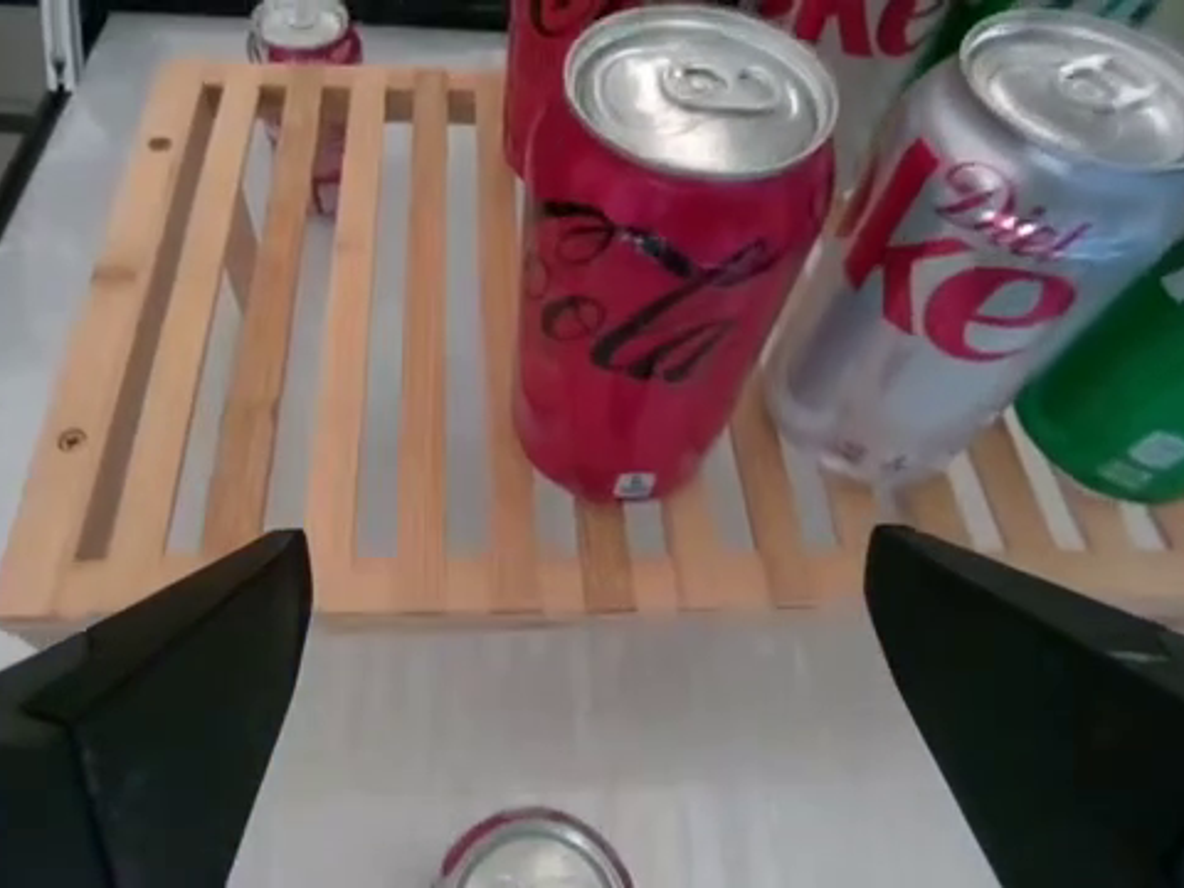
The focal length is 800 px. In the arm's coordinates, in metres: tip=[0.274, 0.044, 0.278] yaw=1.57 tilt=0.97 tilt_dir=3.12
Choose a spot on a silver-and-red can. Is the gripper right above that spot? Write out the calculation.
Silver-and-red can: at (529, 849)
Where the gripper would land: (533, 808)
Offset right in the picture ≈ -0.002 m
Offset up in the picture ≈ -0.012 m
Picture right, in the arm's axes = (cos(yaw), sin(yaw)) = (cos(1.57), sin(1.57)) = (0.001, 1.000)
Picture up, in the arm's axes = (-sin(yaw), cos(yaw)) = (-1.000, 0.001)
Move = offset right × picture right + offset up × picture up = -0.002 × (0.001, 1.000) + (-0.012) × (-1.000, 0.001) = (0.012, -0.002) m
Goal = tip + move = (0.274, 0.044) + (0.012, -0.002) = (0.286, 0.042) m
Distance to move = √(0.012² + (-0.002)²) = 0.012 m
Lined up (within 0.02 m)? 0.012 < 0.02, so yes
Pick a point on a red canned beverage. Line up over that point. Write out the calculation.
Red canned beverage: at (682, 146)
Where the gripper would land: (533, 808)
Offset right in the picture ≈ 0.019 m
Offset up in the picture ≈ 0.081 m
Picture right, in the arm's axes = (cos(yaw), sin(yaw)) = (cos(1.57), sin(1.57)) = (0.001, 1.000)
Picture up, in the arm's axes = (-sin(yaw), cos(yaw)) = (-1.000, 0.001)
Move = offset right × picture right + offset up × picture up = 0.019 × (0.001, 1.000) + 0.081 × (-1.000, 0.001) = (-0.081, 0.019) m
Goal = tip + move = (0.274, 0.044) + (-0.081, 0.019) = (0.193, 0.063) m
Distance to move = √((-0.081)² + 0.019²) = 0.083 m
Already lined up (within 0.02 m)? 0.083 ≥ 0.02, so no
